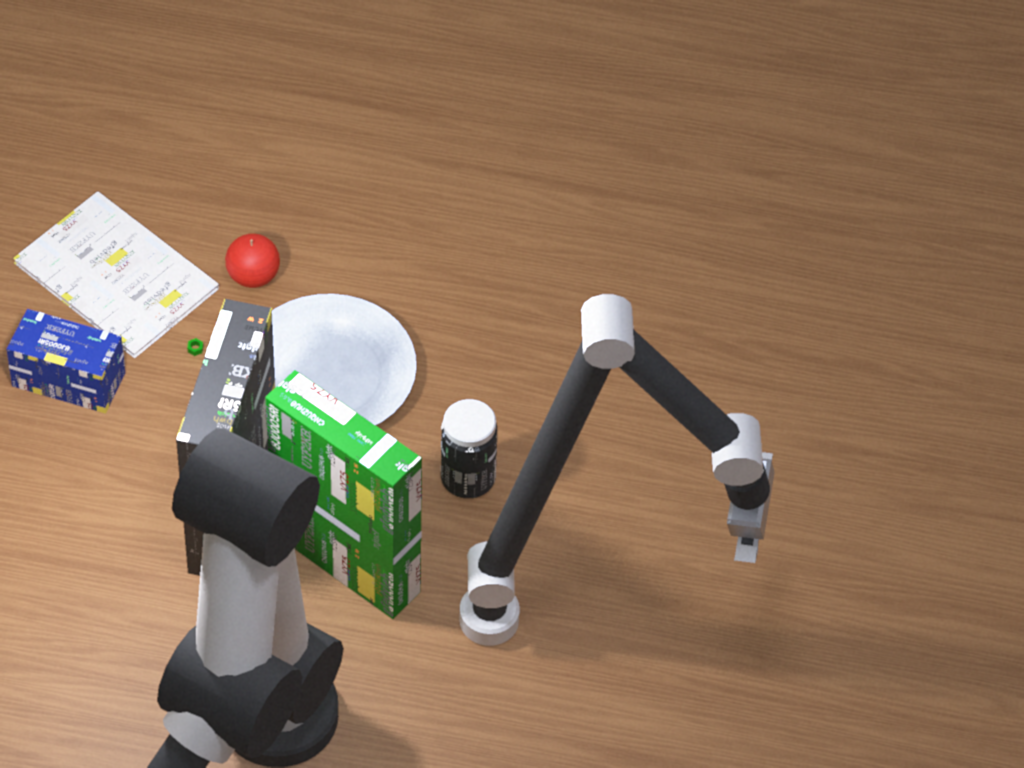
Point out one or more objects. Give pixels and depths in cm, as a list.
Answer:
- jar (468,449): 432.4 cm

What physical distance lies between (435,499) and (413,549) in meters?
0.19

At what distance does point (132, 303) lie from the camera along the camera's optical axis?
4563 mm

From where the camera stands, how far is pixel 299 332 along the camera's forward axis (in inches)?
179.04

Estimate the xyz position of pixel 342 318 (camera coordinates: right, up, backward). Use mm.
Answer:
(-218, 84, -4557)

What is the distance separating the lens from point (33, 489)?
4.41 metres

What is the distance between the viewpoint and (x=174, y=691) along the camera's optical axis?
3828 mm

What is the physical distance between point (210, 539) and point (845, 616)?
0.93m

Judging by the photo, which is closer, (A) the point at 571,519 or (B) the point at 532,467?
(B) the point at 532,467

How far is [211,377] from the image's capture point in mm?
4157

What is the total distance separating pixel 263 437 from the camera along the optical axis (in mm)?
4337

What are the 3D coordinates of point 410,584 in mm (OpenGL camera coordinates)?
(-123, -243, -4290)

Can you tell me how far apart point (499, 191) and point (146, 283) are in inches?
19.20

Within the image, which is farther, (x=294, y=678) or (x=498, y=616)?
(x=498, y=616)

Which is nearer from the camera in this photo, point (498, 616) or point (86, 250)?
point (498, 616)

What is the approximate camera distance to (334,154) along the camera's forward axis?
15.517 feet

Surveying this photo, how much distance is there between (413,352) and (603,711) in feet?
1.84

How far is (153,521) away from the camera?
4.38 metres
